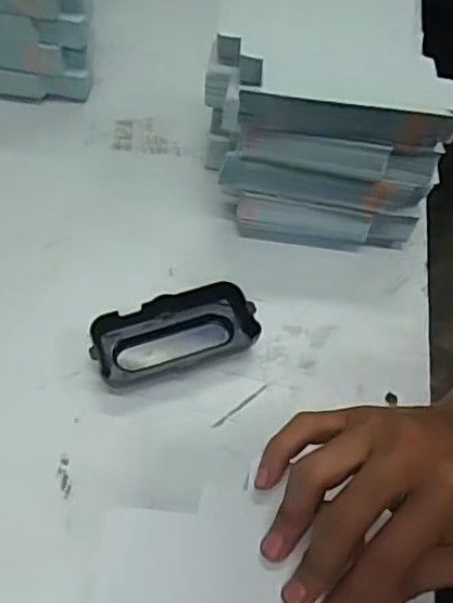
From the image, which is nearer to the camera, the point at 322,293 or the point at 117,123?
the point at 322,293

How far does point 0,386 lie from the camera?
1.348 ft

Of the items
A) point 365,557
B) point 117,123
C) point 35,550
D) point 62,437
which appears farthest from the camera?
point 117,123

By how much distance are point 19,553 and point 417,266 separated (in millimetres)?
352

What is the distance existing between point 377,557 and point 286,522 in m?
0.043

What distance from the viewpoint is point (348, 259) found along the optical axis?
49.2cm

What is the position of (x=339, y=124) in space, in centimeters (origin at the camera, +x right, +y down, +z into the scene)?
(6.9, -10.8, 40.1)

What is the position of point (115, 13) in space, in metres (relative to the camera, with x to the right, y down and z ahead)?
(-0.109, -0.279, 0.633)

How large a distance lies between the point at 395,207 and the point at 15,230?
0.283 meters

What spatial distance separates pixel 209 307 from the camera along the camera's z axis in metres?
0.430

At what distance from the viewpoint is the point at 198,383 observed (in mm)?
420

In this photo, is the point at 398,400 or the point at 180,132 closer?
the point at 398,400

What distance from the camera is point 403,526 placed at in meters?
0.261

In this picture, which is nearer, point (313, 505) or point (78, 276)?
point (313, 505)

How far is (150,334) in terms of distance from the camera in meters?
0.425

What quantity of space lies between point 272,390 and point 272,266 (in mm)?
103

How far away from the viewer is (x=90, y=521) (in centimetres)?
36.7

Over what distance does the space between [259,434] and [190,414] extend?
0.155 feet

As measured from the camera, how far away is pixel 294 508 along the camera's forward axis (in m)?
0.281

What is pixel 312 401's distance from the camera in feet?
1.407

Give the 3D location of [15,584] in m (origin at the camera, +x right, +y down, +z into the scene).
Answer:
(-0.122, 0.164, 0.343)

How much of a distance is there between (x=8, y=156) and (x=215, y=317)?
0.231 m

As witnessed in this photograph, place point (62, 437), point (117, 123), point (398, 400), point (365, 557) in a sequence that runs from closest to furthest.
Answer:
point (365, 557), point (62, 437), point (398, 400), point (117, 123)
